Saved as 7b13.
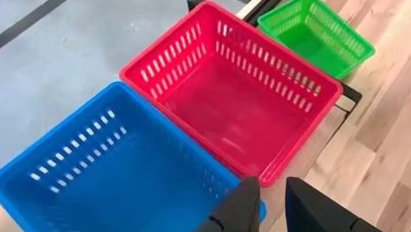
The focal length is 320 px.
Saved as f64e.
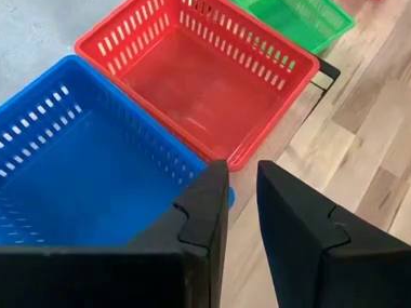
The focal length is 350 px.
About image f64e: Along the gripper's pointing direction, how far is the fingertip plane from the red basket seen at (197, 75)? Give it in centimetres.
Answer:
approx. 21.0 cm
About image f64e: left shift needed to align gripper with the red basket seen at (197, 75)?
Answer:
yes
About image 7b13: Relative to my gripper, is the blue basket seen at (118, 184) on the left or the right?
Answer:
left
